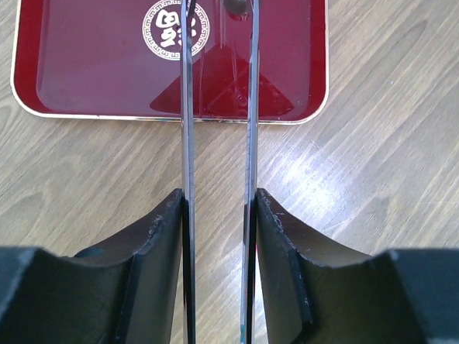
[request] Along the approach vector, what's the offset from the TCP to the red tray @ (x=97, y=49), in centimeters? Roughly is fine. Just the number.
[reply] 15
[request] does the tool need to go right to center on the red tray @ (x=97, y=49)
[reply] no
